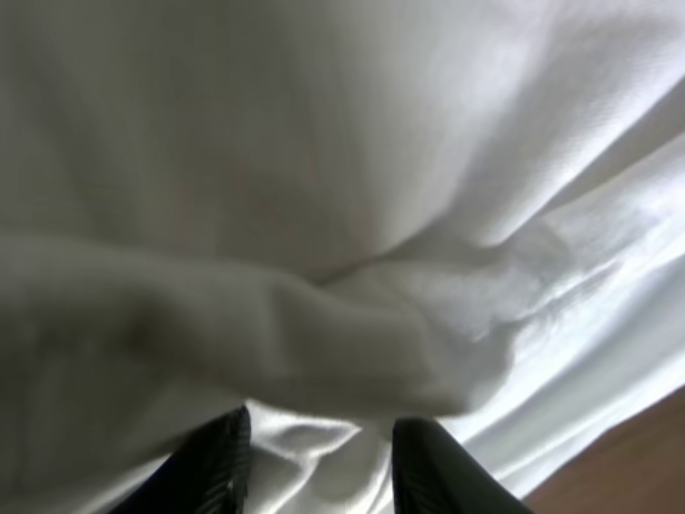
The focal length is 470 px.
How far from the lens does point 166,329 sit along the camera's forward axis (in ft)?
0.256

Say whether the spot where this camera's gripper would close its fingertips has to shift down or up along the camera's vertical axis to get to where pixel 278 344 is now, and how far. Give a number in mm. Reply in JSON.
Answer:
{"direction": "up", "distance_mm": 17}

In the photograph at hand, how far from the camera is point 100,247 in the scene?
0.069 meters

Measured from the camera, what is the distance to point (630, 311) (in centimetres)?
12.9

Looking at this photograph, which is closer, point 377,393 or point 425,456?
point 425,456

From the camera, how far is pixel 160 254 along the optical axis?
0.241 feet

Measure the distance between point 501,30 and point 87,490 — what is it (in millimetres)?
115

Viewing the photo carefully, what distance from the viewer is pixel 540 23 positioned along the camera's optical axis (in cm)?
7.9

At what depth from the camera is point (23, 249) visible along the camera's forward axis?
0.064 metres

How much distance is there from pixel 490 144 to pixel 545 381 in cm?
7.6

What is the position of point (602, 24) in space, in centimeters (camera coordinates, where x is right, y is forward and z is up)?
(4.6, 8.5, 4.1)

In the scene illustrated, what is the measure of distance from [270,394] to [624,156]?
0.092m

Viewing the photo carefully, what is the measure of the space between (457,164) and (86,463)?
0.091 meters

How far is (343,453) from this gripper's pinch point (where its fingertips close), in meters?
0.025

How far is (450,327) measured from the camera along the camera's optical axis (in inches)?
4.08

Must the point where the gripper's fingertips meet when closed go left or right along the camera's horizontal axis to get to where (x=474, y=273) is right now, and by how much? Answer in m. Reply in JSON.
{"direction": "right", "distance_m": 0.035}

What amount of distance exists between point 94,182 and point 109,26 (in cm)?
2.1

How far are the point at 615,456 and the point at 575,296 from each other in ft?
0.306

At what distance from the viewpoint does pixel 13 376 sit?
0.237 feet

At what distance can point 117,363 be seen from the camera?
7.9 cm

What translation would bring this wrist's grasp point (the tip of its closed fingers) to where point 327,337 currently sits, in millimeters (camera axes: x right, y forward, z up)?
(5, -3, 18)

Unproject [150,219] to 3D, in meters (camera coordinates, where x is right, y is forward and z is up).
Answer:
(-0.030, 0.071, 0.006)

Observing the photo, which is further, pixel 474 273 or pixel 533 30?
pixel 474 273

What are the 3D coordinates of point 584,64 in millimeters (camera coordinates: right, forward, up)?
(44, 87, 35)

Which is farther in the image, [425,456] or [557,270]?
[557,270]
